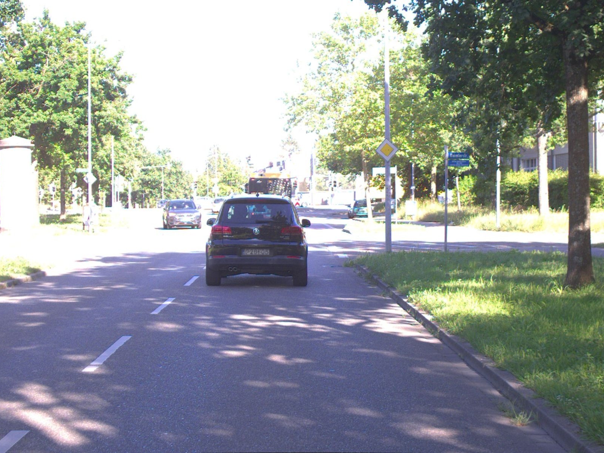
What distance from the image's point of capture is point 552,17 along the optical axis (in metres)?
19.2

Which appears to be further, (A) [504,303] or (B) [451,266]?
(B) [451,266]

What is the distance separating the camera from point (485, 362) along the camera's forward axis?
1194 cm

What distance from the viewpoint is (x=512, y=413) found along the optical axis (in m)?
9.45

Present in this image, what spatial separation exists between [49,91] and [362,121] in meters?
15.0

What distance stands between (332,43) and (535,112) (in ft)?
145

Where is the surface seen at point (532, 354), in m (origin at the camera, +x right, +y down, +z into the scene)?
(2.06, 1.14, 11.59)

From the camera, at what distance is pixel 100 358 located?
12682 mm

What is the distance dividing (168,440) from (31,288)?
1634cm

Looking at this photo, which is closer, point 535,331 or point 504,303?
point 535,331

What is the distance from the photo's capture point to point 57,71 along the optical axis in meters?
61.7

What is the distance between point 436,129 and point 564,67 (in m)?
40.5

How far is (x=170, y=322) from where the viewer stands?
16.5 m

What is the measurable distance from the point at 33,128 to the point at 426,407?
52.4 metres

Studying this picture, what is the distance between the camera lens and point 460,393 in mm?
10466

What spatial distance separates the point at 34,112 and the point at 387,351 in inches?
1966

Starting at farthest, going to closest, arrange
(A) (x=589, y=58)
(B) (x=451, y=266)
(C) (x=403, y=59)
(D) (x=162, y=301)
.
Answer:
(C) (x=403, y=59)
(B) (x=451, y=266)
(D) (x=162, y=301)
(A) (x=589, y=58)

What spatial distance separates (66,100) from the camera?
60293 millimetres

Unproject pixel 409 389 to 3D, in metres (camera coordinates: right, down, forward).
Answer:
(0.89, 1.34, 10.73)

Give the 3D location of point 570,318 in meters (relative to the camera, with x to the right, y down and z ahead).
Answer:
(3.08, 1.04, 14.84)

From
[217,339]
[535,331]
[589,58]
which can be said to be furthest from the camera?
[589,58]

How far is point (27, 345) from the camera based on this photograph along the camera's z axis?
1416cm

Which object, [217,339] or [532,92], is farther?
[532,92]
